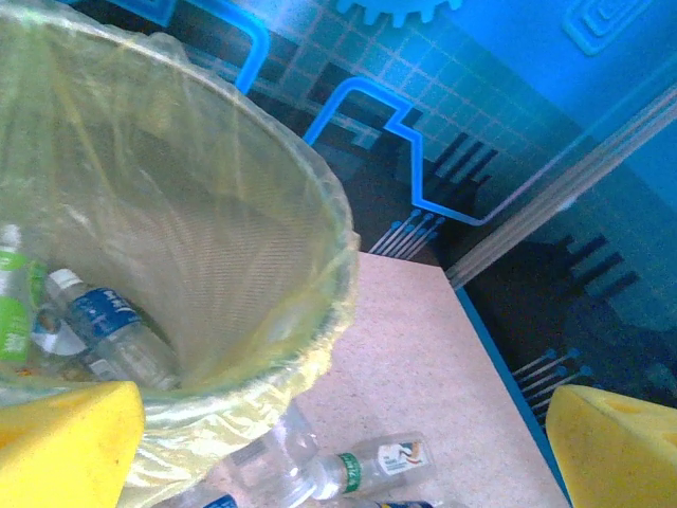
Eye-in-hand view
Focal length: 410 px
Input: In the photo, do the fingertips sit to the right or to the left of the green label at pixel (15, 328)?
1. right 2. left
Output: 1. right
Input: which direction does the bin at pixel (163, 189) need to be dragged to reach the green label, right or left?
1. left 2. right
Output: 1. left
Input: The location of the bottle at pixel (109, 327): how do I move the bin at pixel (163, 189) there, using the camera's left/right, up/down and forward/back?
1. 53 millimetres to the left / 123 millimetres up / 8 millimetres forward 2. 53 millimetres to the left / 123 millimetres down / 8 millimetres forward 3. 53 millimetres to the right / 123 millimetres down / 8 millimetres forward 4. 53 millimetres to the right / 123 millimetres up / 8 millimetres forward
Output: 2. 53 millimetres to the left / 123 millimetres down / 8 millimetres forward
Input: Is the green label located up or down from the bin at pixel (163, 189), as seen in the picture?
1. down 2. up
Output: 1. down
